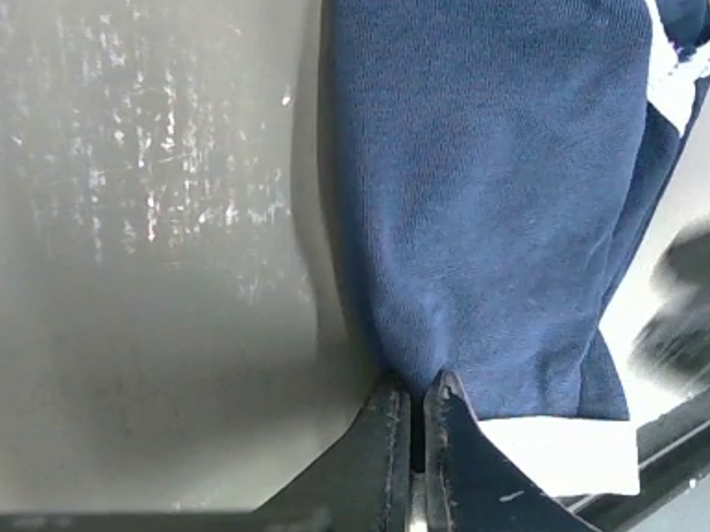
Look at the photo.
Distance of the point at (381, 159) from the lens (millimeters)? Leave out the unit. 126
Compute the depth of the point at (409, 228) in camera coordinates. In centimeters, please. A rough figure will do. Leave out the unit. 13
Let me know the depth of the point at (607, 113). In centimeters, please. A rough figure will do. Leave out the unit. 15
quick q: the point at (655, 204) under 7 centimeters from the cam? no
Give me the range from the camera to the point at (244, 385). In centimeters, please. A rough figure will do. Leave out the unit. 13
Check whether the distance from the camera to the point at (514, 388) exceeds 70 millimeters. yes
